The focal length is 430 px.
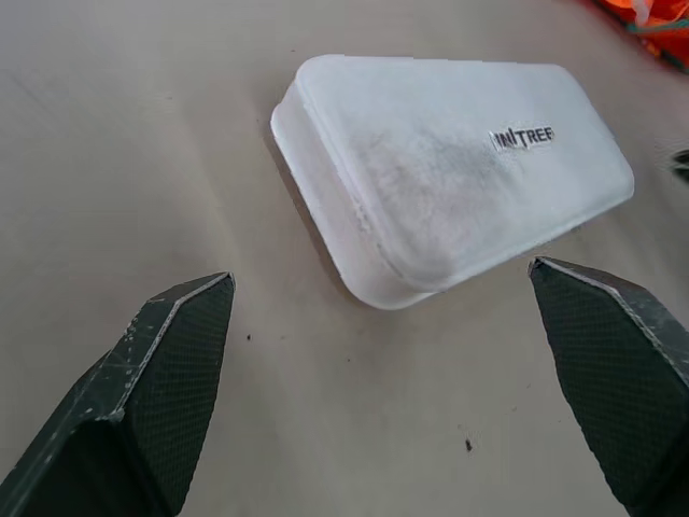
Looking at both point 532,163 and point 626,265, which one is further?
point 626,265

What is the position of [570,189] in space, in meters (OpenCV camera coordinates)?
(0.097, -0.031, 0.182)

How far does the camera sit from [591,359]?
77mm

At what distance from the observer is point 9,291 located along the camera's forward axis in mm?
102

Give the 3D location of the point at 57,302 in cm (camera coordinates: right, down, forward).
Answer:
(-7.2, 1.1, 10.6)

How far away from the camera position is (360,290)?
0.139m

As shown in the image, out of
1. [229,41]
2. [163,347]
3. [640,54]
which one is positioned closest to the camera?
[163,347]

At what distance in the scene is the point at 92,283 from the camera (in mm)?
111

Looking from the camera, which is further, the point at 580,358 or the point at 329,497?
the point at 329,497

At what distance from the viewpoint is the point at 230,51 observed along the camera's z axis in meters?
0.163

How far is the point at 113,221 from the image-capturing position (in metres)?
0.119

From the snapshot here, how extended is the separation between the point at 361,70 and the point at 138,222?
88 millimetres

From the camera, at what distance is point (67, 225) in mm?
113

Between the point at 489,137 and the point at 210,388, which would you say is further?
the point at 489,137

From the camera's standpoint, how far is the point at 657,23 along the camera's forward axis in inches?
15.26

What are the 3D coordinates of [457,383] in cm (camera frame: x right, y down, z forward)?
(4.0, 4.4, 15.2)

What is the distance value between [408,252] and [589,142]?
149 mm

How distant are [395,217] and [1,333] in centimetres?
10.4

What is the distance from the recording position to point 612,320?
7.0 centimetres

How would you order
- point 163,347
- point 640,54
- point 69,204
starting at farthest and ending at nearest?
point 640,54 → point 69,204 → point 163,347

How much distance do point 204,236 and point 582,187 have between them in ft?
0.535

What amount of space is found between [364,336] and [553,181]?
4.18 inches

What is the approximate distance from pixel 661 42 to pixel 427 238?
45.3 centimetres
